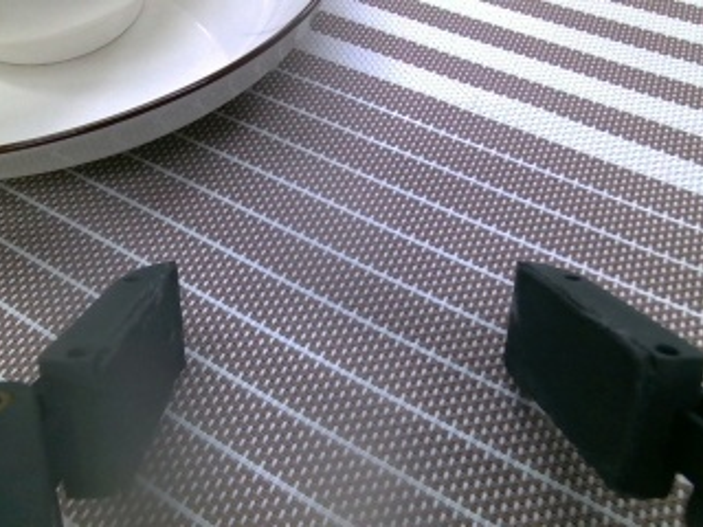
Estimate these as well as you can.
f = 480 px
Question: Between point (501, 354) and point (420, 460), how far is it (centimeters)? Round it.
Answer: 3cm

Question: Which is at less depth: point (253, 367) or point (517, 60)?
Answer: point (253, 367)

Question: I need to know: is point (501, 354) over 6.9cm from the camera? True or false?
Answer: true

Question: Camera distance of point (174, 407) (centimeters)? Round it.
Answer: 10cm

